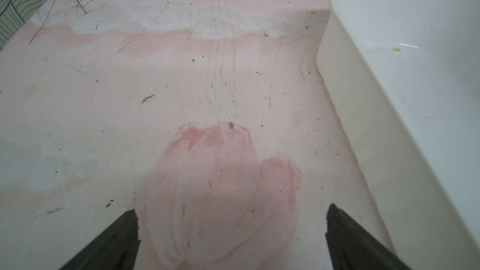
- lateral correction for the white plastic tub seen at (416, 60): right 20.7 cm
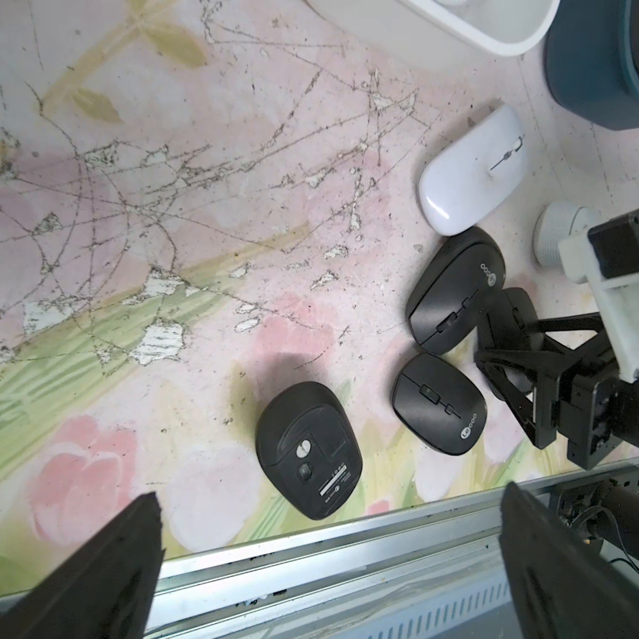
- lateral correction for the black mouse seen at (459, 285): right 9.1 cm
